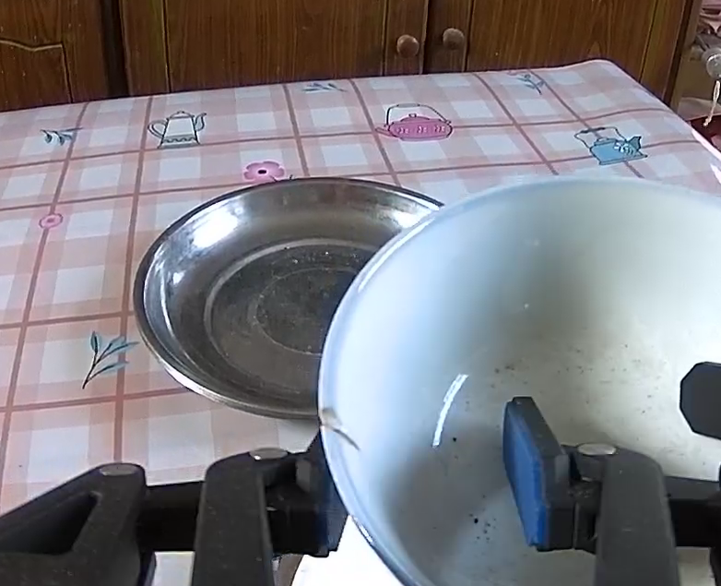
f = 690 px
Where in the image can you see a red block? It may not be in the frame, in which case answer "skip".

skip

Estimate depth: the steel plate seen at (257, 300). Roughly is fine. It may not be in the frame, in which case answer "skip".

406 millimeters

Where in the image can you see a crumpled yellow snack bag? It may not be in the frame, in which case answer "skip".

skip

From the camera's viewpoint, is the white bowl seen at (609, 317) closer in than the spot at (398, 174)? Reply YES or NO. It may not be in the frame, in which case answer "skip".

YES

